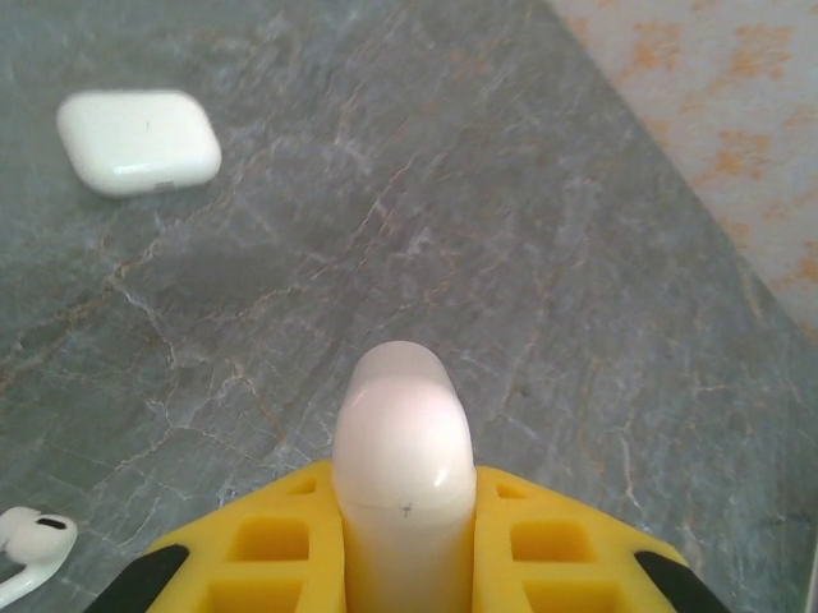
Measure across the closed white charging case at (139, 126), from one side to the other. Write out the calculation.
Real size ≈ 4.5 cm
Edge pixels: (139, 91), (139, 193)
Size in pixels = 193 − 91 = 102 px
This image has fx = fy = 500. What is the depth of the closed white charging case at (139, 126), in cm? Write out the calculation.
Depth = focal length × real size ÷ size in pixels = 500 × 4.5 ÷ 102 = 22.1 cm
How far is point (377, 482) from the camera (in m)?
0.07
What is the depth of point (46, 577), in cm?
15.0
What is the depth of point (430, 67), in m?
0.36
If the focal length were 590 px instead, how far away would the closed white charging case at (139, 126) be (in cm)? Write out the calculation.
Depth = focal length × real size ÷ size in pixels = 590 × 4.5 ÷ 102 = 26.0 cm
